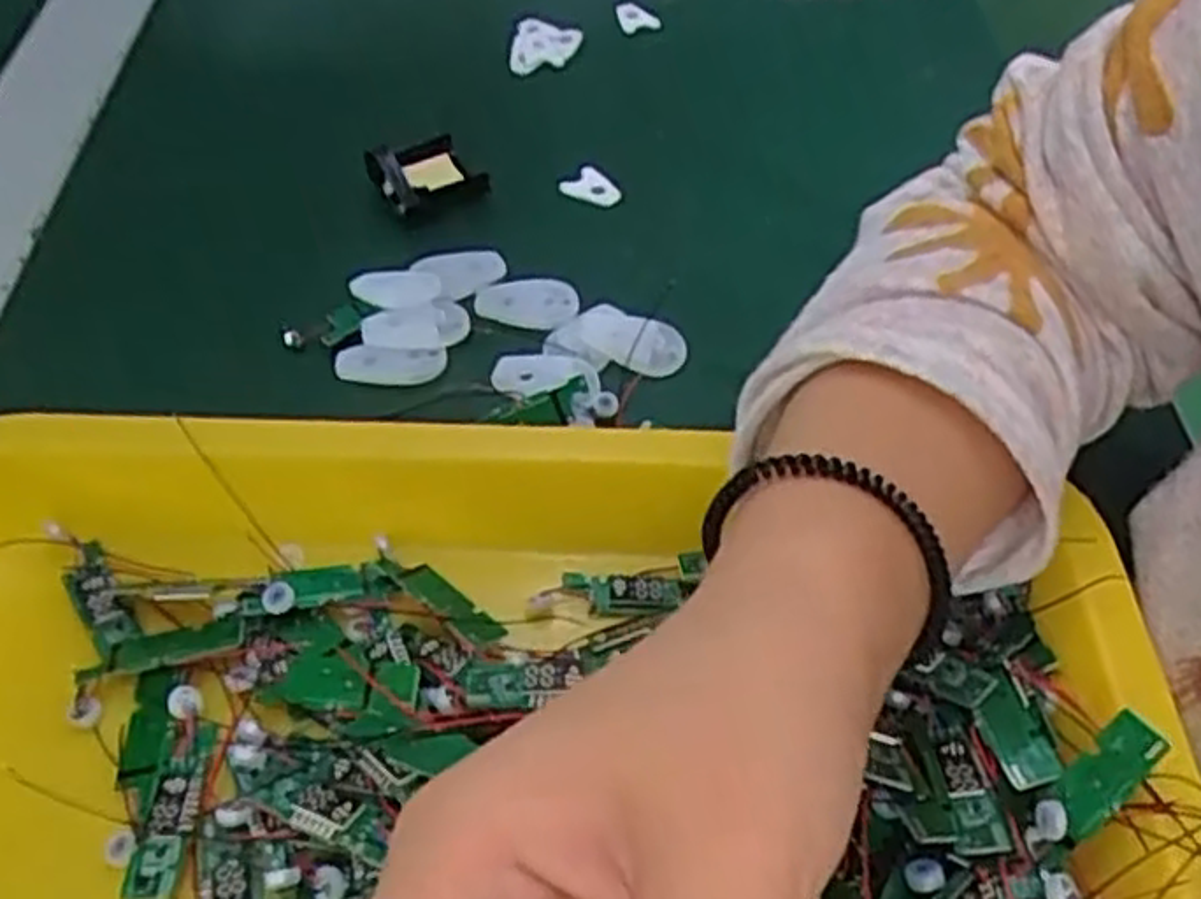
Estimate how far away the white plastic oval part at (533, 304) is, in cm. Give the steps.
Opposite edges: (474, 304), (579, 304)
Actual span ≈ 3.7 cm
Span in pixels = 579 - 474 = 105 px
Focal length ≈ 1130 px
Depth = focal length × actual span / span in pixels = 1130 × 3.7 / 105 = 39.8 cm
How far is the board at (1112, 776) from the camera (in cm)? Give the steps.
Opposite edges: (1162, 736), (1066, 839)
Actual span ≈ 3.1 cm
Span in pixels = √((1162 - 1066)² + (839 - 736)²) = 141 px
Depth = focal length × actual span / span in pixels = 1130 × 3.1 / 141 = 24.8 cm
